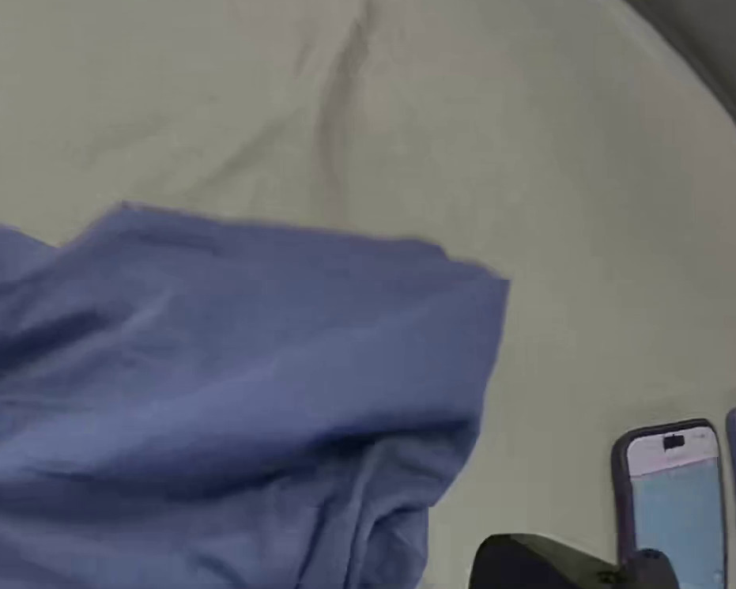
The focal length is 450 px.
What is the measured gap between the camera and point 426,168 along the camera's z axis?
269mm

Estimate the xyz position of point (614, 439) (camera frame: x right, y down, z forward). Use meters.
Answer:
(0.130, 0.068, 0.206)

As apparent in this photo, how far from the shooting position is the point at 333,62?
31.5 cm

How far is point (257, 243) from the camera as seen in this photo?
0.710 feet

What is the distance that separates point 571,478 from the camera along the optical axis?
0.193m

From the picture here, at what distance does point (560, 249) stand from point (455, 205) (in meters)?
0.068

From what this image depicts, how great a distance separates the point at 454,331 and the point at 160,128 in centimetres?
21.6

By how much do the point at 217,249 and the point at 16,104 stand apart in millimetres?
245

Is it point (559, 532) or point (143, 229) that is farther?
point (143, 229)

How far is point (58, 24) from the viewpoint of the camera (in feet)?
1.091

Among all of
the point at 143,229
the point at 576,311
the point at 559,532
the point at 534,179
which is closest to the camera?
the point at 559,532

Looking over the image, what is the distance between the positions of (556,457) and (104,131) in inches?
12.76

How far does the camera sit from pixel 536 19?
0.424 metres

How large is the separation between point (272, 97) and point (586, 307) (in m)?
0.232

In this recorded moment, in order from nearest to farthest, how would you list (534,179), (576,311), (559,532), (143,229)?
1. (559,532)
2. (143,229)
3. (576,311)
4. (534,179)

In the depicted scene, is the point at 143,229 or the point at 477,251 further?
the point at 477,251

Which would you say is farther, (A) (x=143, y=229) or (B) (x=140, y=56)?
(B) (x=140, y=56)

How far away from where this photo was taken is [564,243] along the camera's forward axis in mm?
260

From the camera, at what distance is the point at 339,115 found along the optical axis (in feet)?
0.927

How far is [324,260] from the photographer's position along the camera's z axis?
21.6 cm

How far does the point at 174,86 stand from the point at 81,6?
236 millimetres

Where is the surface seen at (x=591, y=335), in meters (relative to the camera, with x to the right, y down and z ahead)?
(0.123, 0.019, 0.232)

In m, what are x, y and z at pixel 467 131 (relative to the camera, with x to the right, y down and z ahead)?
(0.072, -0.108, 0.294)
